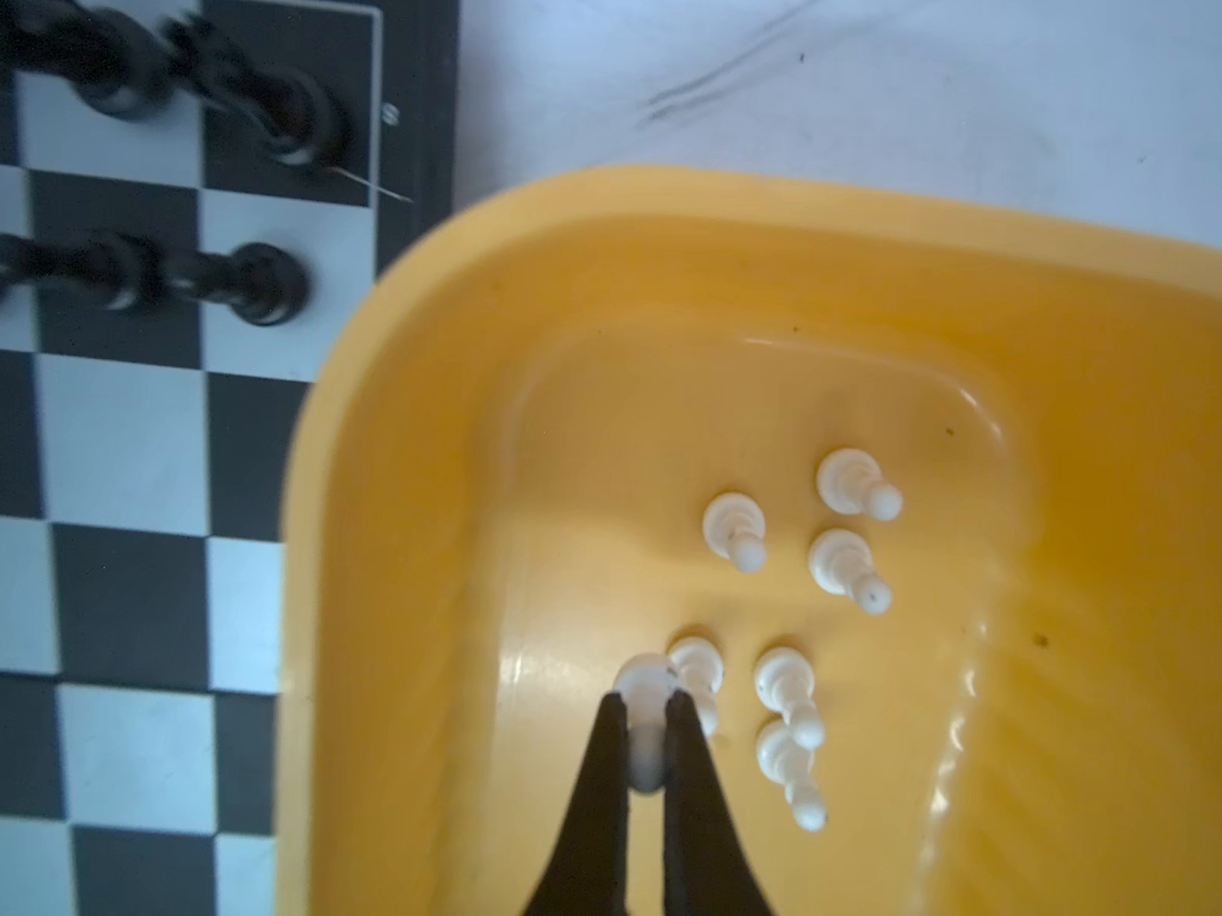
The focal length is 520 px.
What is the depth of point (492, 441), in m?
0.127
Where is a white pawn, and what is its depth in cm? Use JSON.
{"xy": [786, 759], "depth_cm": 13.7}
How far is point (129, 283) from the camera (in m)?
0.106
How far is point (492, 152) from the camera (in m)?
0.126
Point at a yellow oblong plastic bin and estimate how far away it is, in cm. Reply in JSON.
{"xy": [1106, 701], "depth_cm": 11.2}
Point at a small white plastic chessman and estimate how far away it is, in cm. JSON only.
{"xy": [843, 569], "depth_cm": 12.7}
